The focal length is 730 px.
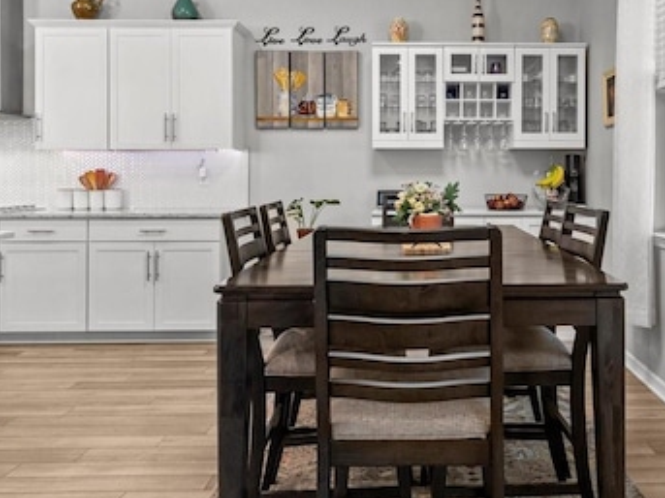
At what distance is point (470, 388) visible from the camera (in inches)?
66.7

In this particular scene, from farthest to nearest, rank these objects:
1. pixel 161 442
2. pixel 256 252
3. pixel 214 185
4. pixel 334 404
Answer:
pixel 214 185, pixel 161 442, pixel 256 252, pixel 334 404

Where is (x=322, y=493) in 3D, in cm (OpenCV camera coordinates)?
(-1, 56, 178)

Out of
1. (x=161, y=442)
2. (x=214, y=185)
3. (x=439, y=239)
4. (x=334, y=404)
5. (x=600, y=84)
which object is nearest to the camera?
(x=439, y=239)

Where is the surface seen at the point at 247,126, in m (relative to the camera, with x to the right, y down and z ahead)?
(-0.63, -0.93, 5.55)

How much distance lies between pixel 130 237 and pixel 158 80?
1102mm

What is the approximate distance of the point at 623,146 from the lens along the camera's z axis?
3.74m

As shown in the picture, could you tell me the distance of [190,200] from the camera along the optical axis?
5.63 metres

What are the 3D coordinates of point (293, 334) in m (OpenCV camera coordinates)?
(-0.12, 0.27, 2.45)

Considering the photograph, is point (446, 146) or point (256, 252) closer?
point (256, 252)

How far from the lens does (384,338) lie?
5.46ft

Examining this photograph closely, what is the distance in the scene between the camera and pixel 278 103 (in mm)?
5551

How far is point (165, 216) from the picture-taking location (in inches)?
202

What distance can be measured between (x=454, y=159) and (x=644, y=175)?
6.52ft

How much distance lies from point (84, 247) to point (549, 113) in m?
3.36

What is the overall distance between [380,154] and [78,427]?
288 centimetres

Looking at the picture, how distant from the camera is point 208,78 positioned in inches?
203

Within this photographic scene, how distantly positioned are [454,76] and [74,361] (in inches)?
122

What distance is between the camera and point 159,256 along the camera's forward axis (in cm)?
516

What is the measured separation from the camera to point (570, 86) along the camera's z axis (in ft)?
16.5

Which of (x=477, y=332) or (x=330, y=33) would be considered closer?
(x=477, y=332)

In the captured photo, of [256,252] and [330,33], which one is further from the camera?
[330,33]

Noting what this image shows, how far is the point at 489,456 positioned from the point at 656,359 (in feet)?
7.90
